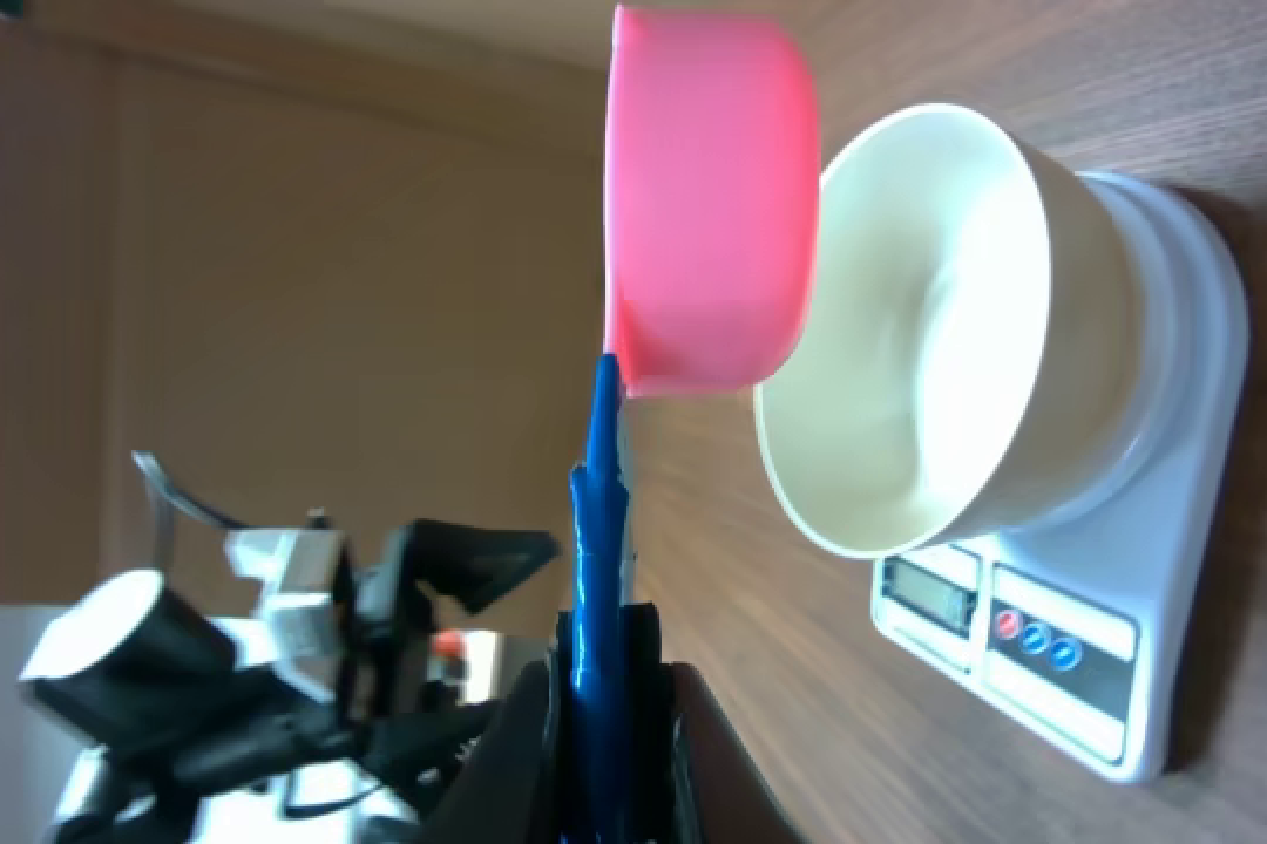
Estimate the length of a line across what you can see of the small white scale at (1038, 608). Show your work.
Actual size ~ 19.0 cm
Edge pixels: (997, 707), (1231, 260)
Apparent size = sqrt((1231 - 997)**2 + (707 - 260)**2) = 505 px
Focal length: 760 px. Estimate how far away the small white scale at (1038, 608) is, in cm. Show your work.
Distance from the camera = focal length * actual size / apparent size = 760 * 19.0 / 505 = 28.6 cm
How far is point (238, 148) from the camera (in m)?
0.915
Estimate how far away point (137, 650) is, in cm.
33.1
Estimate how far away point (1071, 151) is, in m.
0.329
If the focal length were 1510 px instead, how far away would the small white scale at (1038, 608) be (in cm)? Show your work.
Distance from the camera = focal length * actual size / apparent size = 1510 * 19.0 / 505 = 56.8 cm
